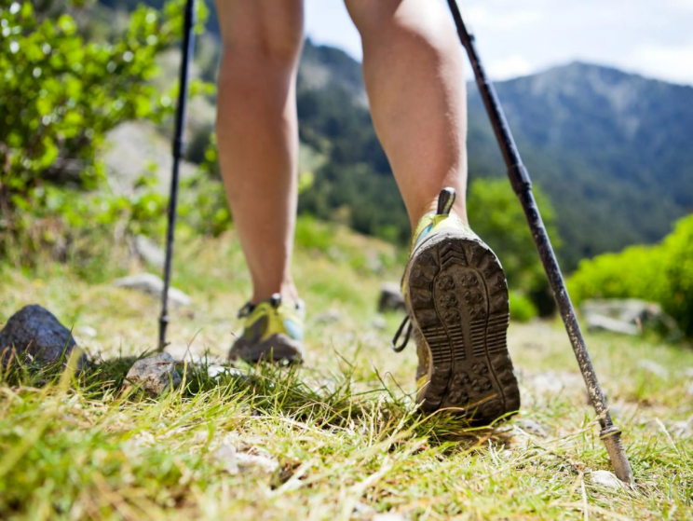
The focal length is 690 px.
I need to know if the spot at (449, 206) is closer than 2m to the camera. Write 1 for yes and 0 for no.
1
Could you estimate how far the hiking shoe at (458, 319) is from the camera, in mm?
about 777mm
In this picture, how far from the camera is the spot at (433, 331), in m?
about 0.778m
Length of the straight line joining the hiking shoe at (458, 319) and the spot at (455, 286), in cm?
about 3.7cm
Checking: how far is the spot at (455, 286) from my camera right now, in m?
about 0.774m
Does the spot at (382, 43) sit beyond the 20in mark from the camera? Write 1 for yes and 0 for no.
1
